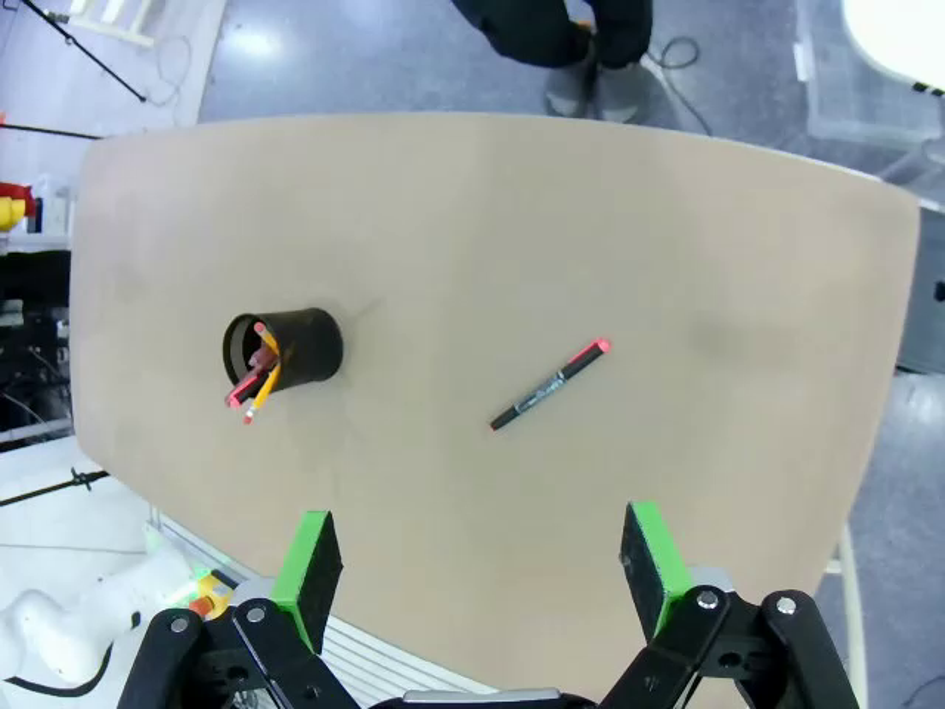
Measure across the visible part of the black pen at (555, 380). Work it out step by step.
True size ≈ 13.5 cm
Opposite edges: (492, 429), (608, 340)
Apparent size = √((608 - 492)² + (429 - 340)²) = 146 px
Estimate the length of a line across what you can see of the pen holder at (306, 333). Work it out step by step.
True size ≈ 7.3 cm
Opposite edges: (279, 312), (285, 387)
Apparent size = √((285 - 279)² + (387 - 312)²) = 75 px
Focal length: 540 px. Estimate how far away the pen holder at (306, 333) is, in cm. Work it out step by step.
Depth = focal length × true size / apparent size = 540 × 7.3 / 75 = 52.6 cm
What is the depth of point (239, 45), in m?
1.724
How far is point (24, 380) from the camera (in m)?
2.559
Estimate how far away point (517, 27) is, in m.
0.734
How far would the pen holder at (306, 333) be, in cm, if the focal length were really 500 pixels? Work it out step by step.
Depth = focal length × true size / apparent size = 500 × 7.3 / 75 = 48.7 cm
